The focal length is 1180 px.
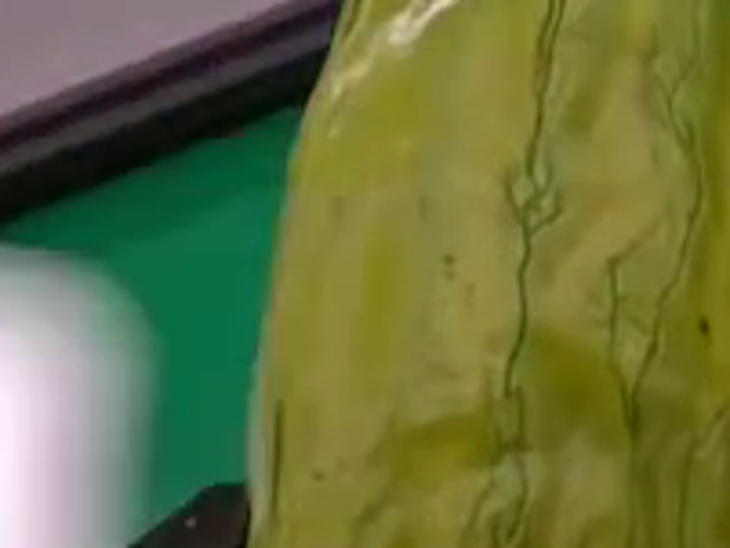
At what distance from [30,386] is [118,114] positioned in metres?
0.086

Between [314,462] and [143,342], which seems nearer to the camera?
[314,462]

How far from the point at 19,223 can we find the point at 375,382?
0.870 ft

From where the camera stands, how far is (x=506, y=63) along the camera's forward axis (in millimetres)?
85

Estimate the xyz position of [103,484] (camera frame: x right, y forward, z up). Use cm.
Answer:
(-6.5, 28.5, -5.2)

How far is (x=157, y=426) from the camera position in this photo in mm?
296

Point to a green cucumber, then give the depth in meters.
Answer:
(503, 364), 0.078 meters

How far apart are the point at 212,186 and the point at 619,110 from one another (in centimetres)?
26.0

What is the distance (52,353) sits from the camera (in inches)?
11.94

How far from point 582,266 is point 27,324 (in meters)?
0.250

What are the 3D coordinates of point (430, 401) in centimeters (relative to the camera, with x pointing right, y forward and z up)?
(0.4, 7.9, -0.9)

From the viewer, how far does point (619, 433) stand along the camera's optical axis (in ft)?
0.255

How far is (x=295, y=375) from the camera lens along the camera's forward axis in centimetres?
8.4

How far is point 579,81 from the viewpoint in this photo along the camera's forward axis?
0.084 meters

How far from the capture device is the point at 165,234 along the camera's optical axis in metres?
0.327

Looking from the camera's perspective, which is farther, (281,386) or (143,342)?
(143,342)

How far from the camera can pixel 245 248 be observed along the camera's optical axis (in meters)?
0.326
